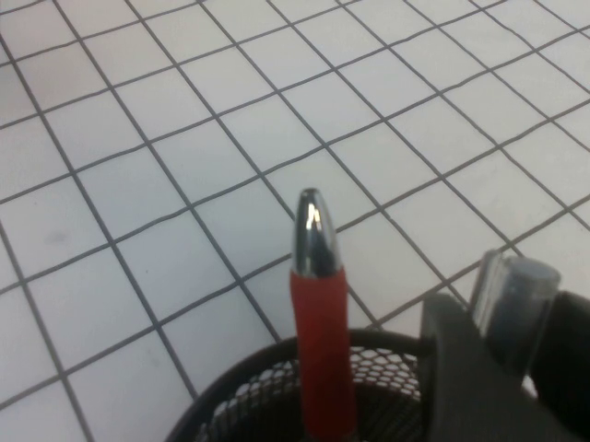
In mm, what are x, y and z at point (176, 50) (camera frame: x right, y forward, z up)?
(-66, 333, 105)

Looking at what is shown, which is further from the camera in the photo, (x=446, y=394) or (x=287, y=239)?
(x=287, y=239)

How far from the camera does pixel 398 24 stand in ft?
1.169

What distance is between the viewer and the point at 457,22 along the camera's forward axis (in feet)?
1.179

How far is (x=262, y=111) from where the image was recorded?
0.307 meters

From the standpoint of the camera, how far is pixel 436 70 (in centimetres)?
33.2

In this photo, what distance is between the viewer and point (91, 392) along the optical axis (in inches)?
8.50

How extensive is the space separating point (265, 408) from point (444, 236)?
0.118 meters

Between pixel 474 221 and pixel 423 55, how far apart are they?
0.405ft

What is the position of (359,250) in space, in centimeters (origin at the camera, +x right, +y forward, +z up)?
(3.3, 25.8, -1.1)

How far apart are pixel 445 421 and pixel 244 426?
14.9 centimetres

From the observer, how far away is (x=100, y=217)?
26.2 centimetres

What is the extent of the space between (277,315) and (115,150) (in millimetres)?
124

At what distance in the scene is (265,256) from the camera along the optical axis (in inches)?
10.01

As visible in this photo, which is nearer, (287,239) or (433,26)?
(287,239)

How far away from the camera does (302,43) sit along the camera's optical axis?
1.119 feet

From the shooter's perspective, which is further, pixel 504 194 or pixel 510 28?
pixel 510 28

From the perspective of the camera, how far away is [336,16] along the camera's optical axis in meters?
0.358

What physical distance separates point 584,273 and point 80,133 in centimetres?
25.4

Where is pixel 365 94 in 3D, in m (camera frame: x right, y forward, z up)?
(0.044, 0.318, 0.076)

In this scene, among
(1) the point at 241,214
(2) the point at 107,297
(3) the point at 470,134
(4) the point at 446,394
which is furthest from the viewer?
(3) the point at 470,134

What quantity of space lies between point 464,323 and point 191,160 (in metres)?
0.210

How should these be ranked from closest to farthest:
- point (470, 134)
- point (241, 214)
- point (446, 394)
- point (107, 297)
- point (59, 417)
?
1. point (446, 394)
2. point (59, 417)
3. point (107, 297)
4. point (241, 214)
5. point (470, 134)
